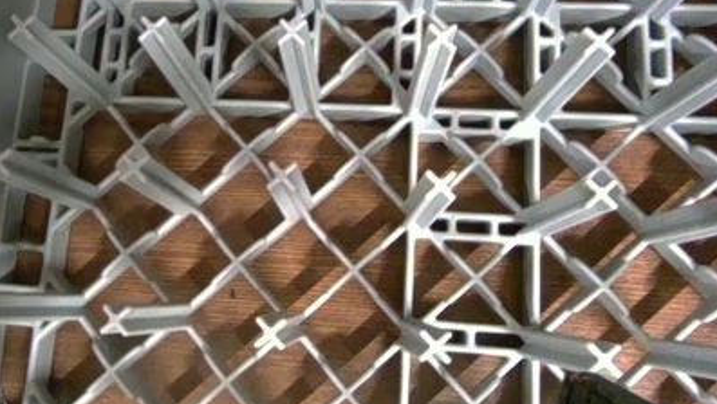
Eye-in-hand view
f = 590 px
1. Based on this photo, what's the distance between the point at [627, 262] and the grey dishwasher rack at [342, 188]?
13.0 cm
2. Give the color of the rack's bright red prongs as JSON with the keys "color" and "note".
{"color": "light grey", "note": "The prongs are not bright red; they are light grey."}
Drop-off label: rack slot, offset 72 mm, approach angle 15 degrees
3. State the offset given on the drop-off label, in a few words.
72 mm
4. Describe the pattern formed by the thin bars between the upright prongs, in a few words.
A diagonal criss-cross lattice
5. Where along the depth axis is the grey dishwasher rack at [342, 188], counting from the camera?
29.2 cm
6. Not the pixel distance, the real one: how far is the point at [114, 6] from the point at [504, 87]?
20.1 cm
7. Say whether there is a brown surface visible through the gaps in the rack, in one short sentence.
Yes, a brown surface shows through the gaps.
